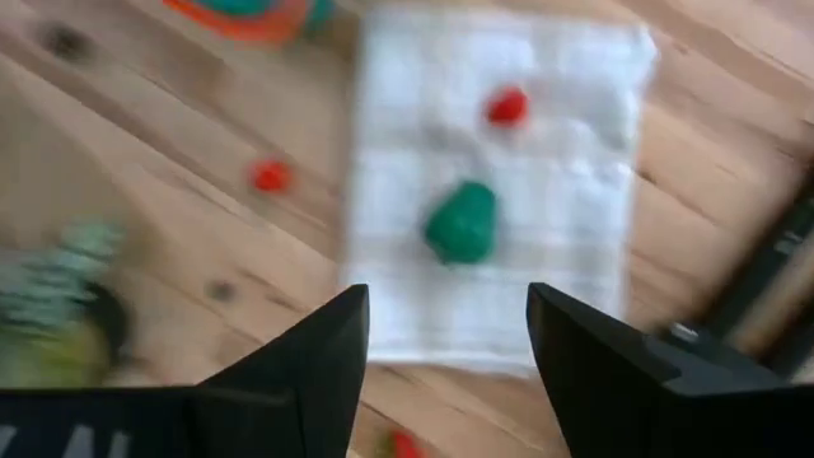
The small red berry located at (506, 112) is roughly 1.0 inches across.
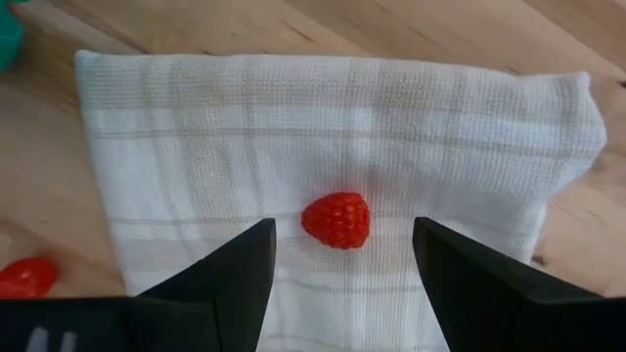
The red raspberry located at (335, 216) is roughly 1.1 inches across.
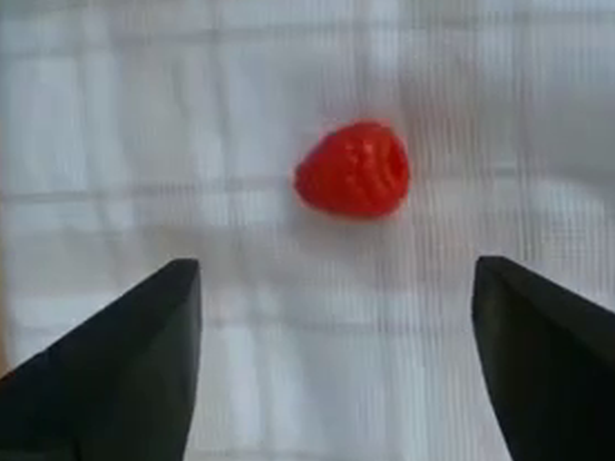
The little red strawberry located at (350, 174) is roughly 1.1 inches across.
